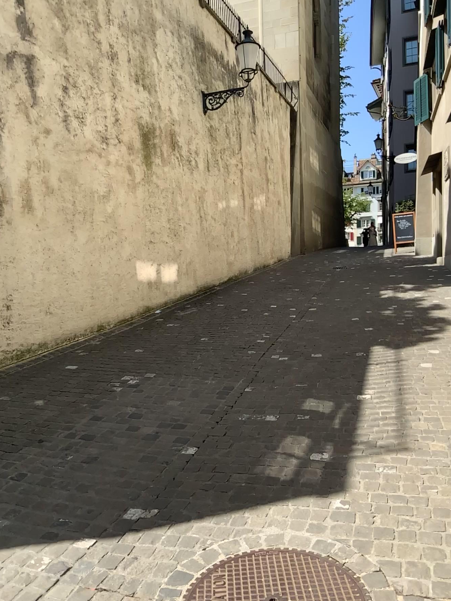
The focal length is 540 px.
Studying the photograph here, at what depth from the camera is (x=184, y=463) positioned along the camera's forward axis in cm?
338

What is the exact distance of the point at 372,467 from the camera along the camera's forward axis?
10.0ft

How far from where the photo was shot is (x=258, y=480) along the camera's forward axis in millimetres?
3071

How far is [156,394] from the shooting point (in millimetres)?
4716

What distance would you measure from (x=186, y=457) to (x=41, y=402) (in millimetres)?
1713

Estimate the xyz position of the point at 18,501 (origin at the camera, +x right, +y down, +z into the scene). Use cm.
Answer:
(-112, 109, 298)

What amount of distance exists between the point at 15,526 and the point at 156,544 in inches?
29.8

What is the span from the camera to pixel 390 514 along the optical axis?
2599mm

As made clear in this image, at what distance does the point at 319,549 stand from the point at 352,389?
7.09ft

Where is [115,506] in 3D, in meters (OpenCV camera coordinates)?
(-0.58, 1.09, 2.90)

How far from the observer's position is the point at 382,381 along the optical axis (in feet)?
14.8

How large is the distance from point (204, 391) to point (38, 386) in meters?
1.56

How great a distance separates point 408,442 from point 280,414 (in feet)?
3.30

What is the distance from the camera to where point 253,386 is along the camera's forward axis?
15.6ft

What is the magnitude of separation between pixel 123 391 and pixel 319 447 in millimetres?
2052

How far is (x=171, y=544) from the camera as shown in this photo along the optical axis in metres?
2.52

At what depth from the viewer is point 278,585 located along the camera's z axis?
7.20ft

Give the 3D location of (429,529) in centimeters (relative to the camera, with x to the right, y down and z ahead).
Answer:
(92, 103, 245)
